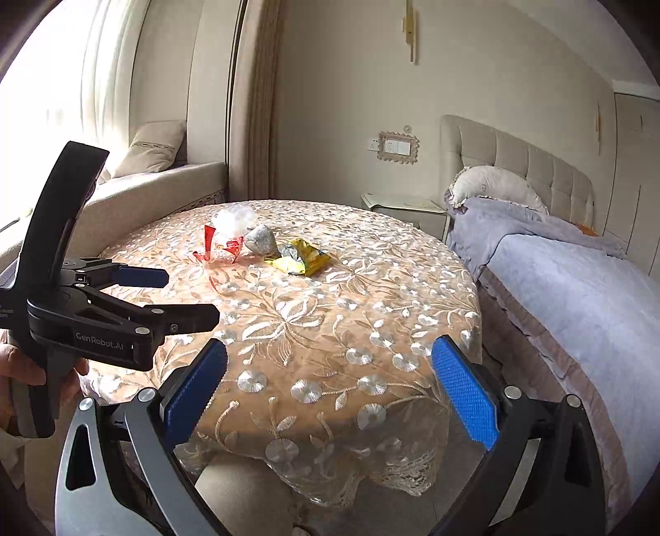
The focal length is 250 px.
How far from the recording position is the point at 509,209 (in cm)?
111.6

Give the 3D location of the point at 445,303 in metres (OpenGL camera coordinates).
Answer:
(0.154, -0.043, -0.311)

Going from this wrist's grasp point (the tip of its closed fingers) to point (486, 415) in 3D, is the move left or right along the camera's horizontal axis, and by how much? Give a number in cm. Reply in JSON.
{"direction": "right", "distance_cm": 5.0}

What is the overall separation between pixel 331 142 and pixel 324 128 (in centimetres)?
10.3

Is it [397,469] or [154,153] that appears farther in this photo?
[154,153]

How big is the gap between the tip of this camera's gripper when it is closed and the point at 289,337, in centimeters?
12.9

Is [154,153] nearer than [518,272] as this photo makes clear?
No

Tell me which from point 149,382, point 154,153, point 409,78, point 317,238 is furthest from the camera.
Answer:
point 409,78

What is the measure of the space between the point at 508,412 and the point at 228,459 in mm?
195

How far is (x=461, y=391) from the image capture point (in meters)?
0.081

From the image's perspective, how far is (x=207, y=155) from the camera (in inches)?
43.61

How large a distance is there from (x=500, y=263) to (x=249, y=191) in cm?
117.9

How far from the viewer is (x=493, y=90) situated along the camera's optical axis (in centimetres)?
119.2

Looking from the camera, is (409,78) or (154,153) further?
(409,78)

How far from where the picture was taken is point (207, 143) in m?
1.082

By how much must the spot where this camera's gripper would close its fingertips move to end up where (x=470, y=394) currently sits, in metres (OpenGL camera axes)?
(0.050, -0.008, 0.055)

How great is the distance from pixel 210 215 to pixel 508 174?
1.695m

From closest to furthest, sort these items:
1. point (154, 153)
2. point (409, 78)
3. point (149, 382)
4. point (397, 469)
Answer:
point (149, 382)
point (397, 469)
point (154, 153)
point (409, 78)

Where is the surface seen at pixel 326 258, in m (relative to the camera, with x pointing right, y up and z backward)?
(-0.005, 0.019, -0.393)

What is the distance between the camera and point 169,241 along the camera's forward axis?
1.491ft

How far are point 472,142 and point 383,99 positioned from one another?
0.646m

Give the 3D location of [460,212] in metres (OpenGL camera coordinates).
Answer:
(0.719, 0.319, -1.233)

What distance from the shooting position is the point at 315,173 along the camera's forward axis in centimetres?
154.7

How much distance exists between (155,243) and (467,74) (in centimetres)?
201.5

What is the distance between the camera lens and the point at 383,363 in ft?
0.715

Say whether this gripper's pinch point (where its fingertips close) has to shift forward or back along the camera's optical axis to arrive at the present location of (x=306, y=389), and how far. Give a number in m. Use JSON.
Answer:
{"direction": "forward", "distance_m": 0.058}

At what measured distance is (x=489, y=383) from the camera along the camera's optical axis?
2.79 inches
